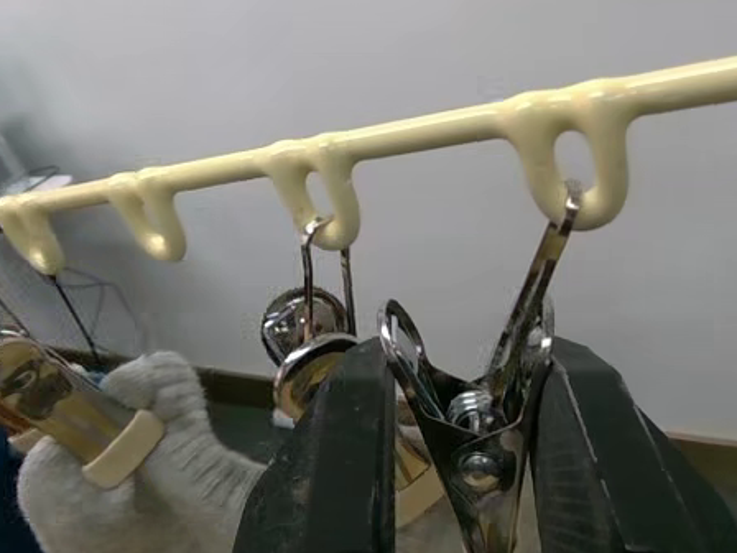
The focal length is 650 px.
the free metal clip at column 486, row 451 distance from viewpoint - 92 mm.
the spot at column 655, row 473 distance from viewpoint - 66 mm.
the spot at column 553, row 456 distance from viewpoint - 80 mm.
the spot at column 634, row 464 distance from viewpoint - 67 mm.
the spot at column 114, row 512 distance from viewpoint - 138 mm.
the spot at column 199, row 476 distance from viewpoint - 142 mm.
